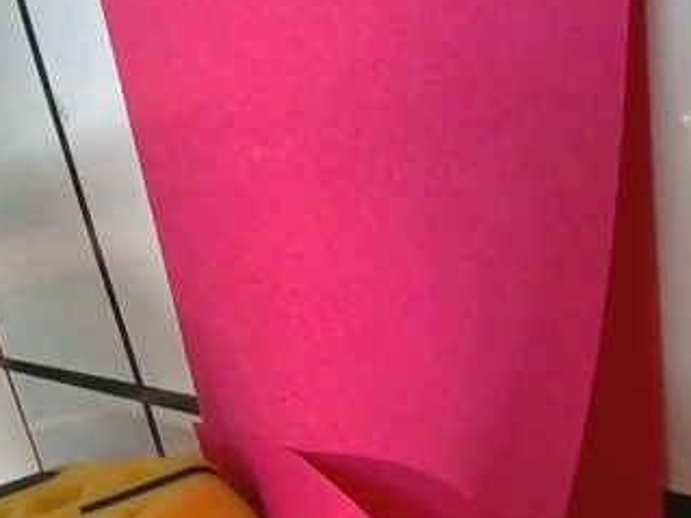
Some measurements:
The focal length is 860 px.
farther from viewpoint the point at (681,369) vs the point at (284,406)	the point at (284,406)
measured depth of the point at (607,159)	2.8 in
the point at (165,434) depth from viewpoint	6.8 in
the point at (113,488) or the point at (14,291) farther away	the point at (14,291)
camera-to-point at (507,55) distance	3.1 in
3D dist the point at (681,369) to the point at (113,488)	4.2 in
